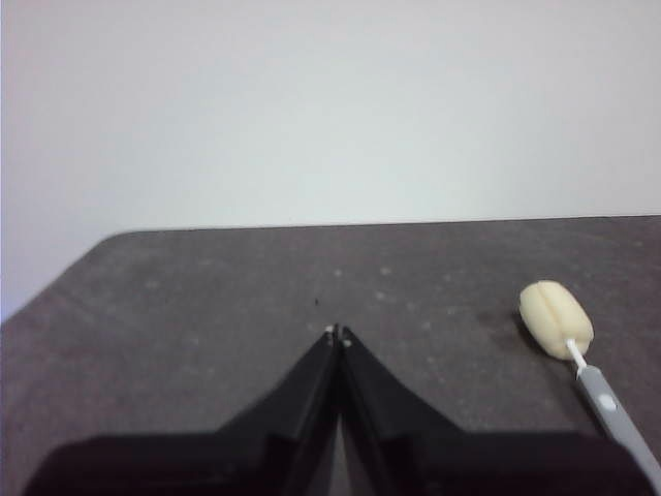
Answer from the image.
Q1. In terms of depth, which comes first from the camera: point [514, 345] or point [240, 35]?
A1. Point [514, 345].

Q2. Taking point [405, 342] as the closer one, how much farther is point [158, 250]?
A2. 23.4 cm.

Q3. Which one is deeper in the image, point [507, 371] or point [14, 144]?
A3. Point [14, 144].

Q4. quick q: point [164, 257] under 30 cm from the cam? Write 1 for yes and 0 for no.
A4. 0

